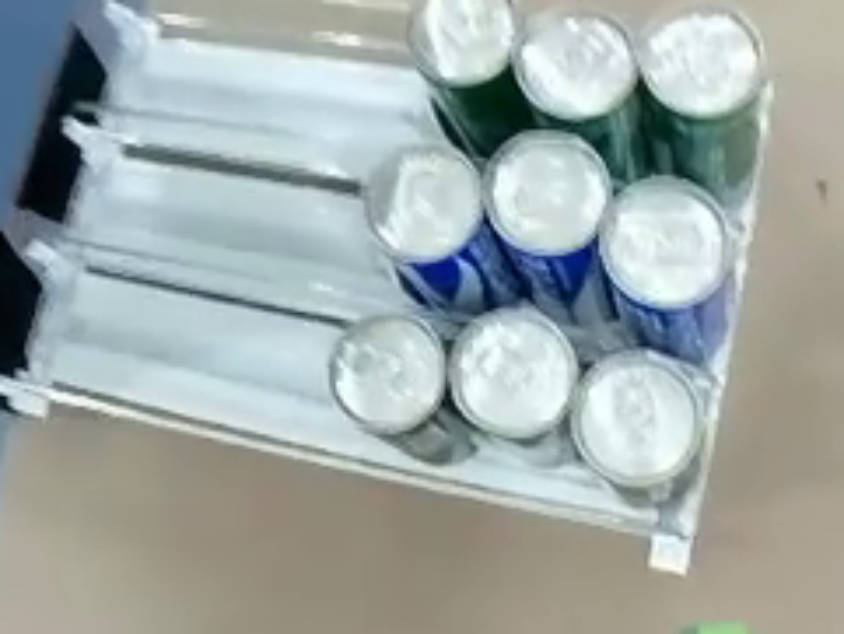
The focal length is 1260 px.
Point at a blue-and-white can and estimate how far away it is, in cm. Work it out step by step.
Position in the image: (422, 194)
Endpoints: (385, 251), (484, 216)
Span in the image = sqrt((484 - 385)^2 + (251 - 216)^2) = 105 px
True span ≈ 4.4 cm
Depth = focal length * true span / span in the image = 1260 * 4.4 / 105 = 52.8 cm
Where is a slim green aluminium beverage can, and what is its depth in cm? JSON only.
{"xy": [702, 54], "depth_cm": 50.6}
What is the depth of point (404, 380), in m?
0.523
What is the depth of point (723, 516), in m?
0.589
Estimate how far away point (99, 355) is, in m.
0.698
